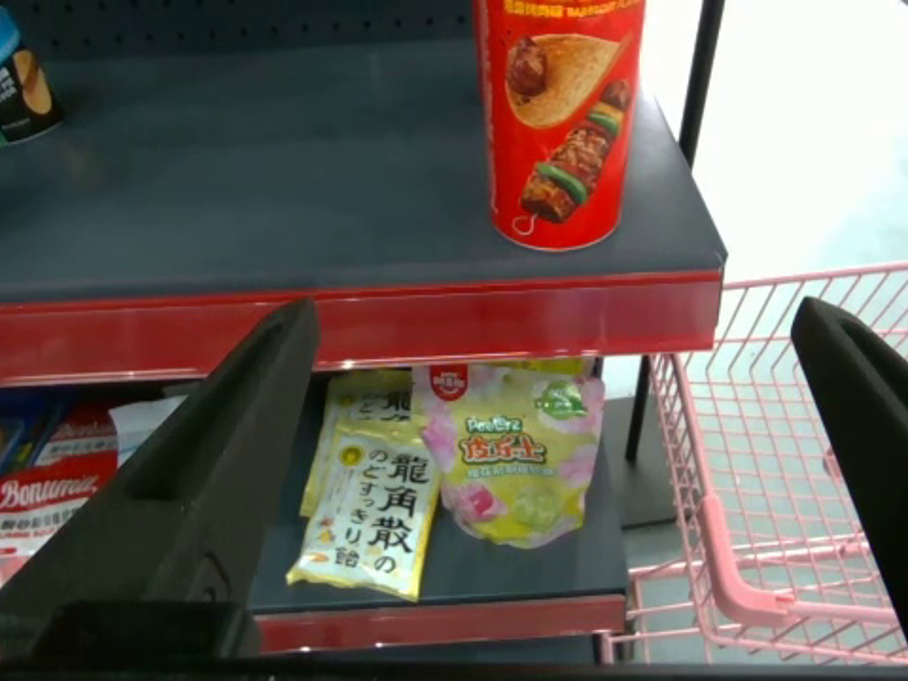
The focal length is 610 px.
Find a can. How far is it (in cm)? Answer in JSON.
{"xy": [558, 46], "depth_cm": 22.6}
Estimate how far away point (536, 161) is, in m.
0.263
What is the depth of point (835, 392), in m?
0.108
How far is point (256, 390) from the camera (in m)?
0.096
